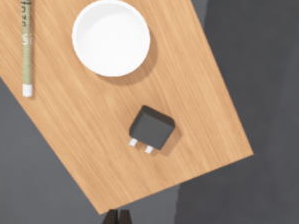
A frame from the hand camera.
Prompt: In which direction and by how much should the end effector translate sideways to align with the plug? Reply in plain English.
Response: It's 0.5 inches to the right.

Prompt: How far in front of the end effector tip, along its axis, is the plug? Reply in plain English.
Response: The plug: 9.4 inches.

